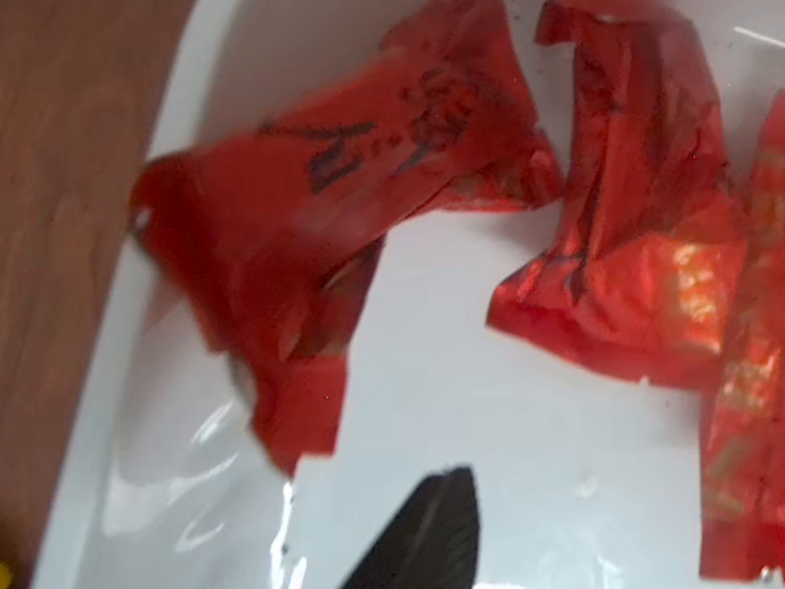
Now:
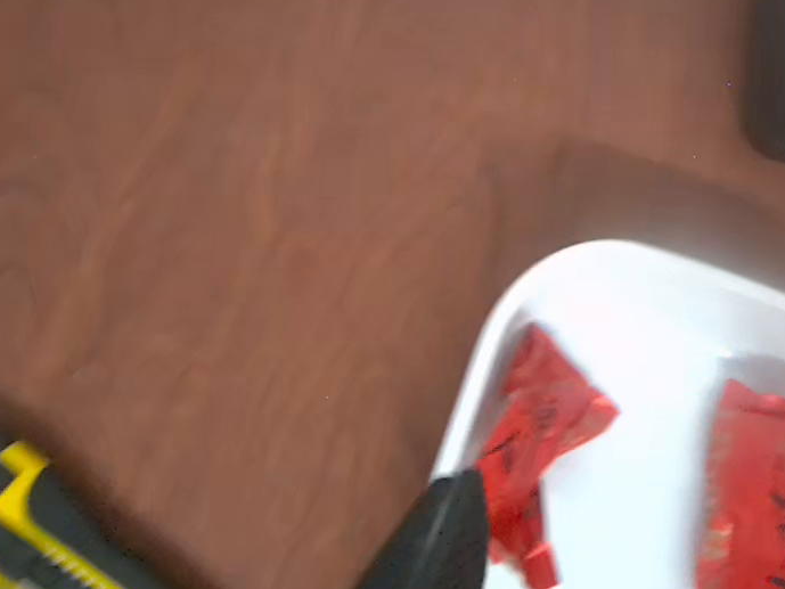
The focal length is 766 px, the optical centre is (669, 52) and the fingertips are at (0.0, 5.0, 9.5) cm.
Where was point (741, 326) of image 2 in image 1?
out of view
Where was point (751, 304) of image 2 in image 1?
out of view
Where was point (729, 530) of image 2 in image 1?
[776, 366]
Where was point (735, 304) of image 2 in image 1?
out of view
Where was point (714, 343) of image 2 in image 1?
[750, 13]
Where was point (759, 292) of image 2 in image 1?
out of view
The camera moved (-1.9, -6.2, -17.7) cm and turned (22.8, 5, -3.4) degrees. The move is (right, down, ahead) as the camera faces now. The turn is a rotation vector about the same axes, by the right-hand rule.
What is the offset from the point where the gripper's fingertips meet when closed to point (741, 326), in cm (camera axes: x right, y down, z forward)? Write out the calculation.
Match in image 1: out of view, so can't triangulate
Depth by eye ~ 33.4 cm
Right of the camera ~ 3.1 cm
Down from the camera ~ 11.2 cm
Offset = (right, down, depth) - fingertips = (3.1, 11.2, 33.4) - (0.0, 5.0, 9.5) = (3.1, 6.2, 23.9) cm
Would closing now pinch that exact spot? no
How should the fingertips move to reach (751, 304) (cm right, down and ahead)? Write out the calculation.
Match in image 1: out of view, so can't triangulate
Depth by eye ~ 31.4 cm
Right of the camera ~ 3.3 cm
Down from the camera ~ 9.7 cm
Offset = (right, down, depth) - fingertips = (3.3, 9.7, 31.4) - (0.0, 5.0, 9.5) = (3.3, 4.7, 21.9) cm
Would closing now pinch that exact spot? no
